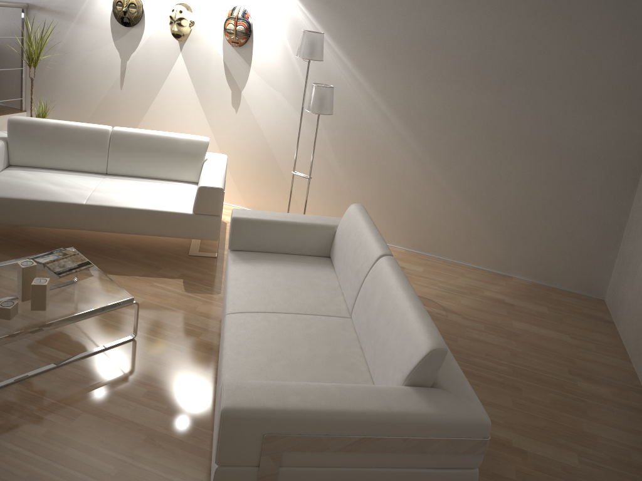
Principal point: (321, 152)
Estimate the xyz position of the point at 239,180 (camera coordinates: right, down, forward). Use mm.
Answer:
(-736, 246, 4939)

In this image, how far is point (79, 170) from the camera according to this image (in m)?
4.11

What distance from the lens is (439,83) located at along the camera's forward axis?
4263 millimetres

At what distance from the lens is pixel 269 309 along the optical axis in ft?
8.56

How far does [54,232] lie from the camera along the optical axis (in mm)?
3962

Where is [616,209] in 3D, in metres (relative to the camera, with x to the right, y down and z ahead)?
(2.19, 0.42, 4.06)

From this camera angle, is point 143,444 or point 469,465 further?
point 143,444

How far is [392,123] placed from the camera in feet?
14.5

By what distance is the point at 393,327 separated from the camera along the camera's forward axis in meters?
2.15

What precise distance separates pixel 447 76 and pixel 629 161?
1.44 meters

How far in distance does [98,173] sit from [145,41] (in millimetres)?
1421

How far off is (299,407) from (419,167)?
2922mm

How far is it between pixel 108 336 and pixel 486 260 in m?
2.89

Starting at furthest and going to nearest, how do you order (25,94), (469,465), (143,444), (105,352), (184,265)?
(25,94) → (184,265) → (105,352) → (143,444) → (469,465)

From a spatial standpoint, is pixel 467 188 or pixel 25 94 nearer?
pixel 467 188

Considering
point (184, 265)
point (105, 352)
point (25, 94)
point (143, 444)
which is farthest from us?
point (25, 94)

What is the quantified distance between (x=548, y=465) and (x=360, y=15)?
10.5 ft

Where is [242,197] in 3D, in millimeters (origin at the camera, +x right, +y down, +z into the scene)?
(-711, 406, 4964)

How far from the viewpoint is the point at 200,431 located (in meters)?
2.34

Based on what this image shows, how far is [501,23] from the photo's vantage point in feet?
13.3

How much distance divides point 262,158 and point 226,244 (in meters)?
0.94

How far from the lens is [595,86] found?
3948mm

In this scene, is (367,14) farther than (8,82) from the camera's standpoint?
No
